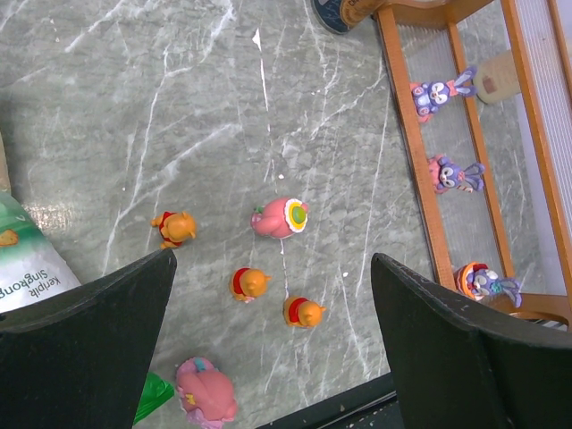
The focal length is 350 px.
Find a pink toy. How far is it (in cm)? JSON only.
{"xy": [206, 391], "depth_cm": 27.4}
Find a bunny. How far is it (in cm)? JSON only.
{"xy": [432, 96], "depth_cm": 49.4}
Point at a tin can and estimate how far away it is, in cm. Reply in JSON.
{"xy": [338, 15], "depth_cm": 43.5}
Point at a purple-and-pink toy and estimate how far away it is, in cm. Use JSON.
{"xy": [448, 176], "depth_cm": 49.2}
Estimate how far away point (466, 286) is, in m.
0.476
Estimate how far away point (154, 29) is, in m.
0.340
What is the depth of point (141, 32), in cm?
33.3
